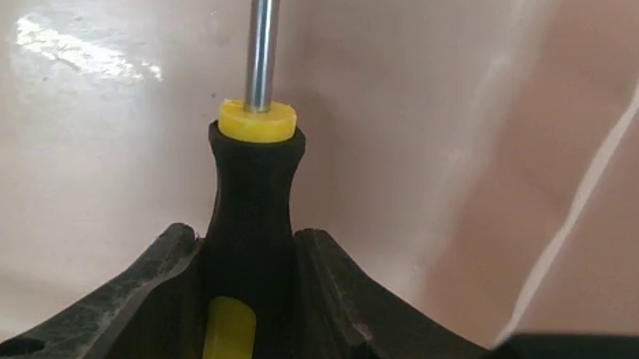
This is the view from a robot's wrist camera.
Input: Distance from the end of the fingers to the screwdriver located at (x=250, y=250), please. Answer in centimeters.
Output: 3.1 cm
